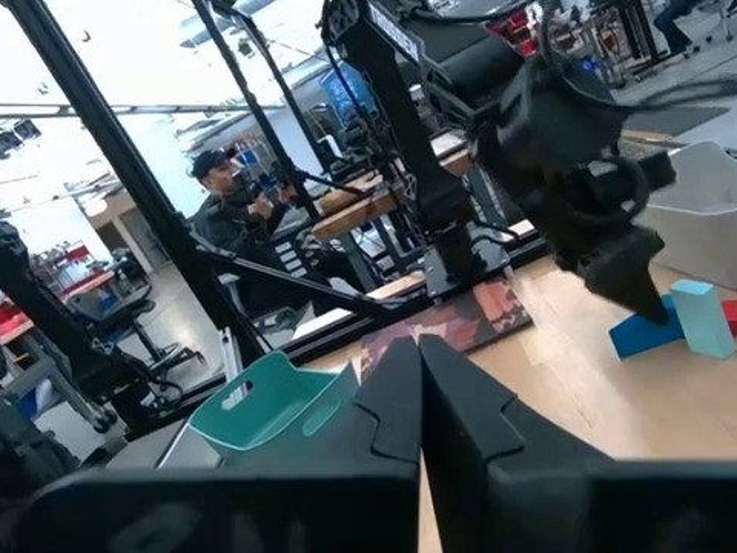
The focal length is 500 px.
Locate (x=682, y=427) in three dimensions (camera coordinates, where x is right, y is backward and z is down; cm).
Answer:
(21.5, -33.6, 10.4)

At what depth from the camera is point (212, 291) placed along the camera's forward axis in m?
0.754

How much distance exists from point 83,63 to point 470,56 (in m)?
0.562

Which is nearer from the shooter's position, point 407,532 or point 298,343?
point 407,532

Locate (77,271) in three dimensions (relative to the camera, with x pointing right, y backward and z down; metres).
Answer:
(-2.583, -4.413, -0.049)

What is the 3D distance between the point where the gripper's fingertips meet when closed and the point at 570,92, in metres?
0.281

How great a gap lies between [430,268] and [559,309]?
278 millimetres

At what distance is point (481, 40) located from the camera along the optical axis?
39.8 cm

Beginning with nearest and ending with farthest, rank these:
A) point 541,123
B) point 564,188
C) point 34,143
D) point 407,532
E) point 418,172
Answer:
point 407,532
point 541,123
point 564,188
point 418,172
point 34,143

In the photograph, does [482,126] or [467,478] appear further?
[482,126]

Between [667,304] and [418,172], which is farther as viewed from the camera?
[418,172]

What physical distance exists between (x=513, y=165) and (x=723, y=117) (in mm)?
3748

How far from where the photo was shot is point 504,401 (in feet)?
0.241

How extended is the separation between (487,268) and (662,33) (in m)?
5.932

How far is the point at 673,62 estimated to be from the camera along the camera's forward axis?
201.47 inches

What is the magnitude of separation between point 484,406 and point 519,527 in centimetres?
2.1

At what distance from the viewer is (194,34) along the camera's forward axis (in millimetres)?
4470

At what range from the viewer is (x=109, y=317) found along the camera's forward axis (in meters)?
3.860

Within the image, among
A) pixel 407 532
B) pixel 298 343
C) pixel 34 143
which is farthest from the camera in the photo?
pixel 34 143

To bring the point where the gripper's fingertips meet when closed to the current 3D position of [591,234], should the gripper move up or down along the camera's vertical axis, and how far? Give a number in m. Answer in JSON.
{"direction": "up", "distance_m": 0.050}

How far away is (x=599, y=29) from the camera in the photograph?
209.85 inches

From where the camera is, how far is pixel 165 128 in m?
4.560

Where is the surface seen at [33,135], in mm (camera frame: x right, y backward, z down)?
(-2936, -4328, -1231)

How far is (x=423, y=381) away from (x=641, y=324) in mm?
401

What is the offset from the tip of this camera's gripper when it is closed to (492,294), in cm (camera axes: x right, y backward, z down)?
(15.1, -54.2, 0.5)

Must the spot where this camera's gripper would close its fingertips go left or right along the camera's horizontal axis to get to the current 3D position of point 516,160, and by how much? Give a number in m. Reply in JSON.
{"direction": "right", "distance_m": 0.100}

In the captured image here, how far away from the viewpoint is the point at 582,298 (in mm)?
546
